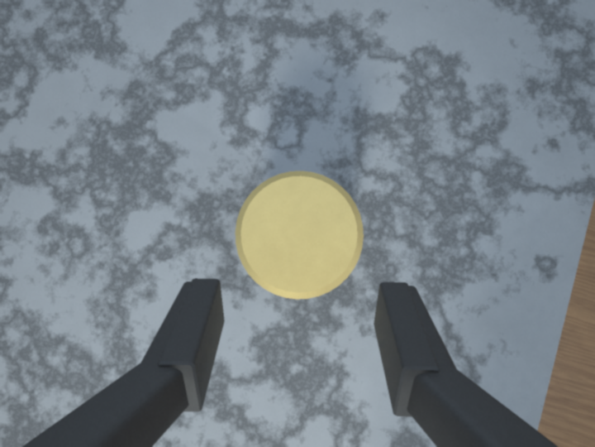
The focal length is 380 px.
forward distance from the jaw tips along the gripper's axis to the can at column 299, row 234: 10 centimetres
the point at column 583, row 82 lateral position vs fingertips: 25 centimetres to the right
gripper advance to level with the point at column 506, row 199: 21 centimetres
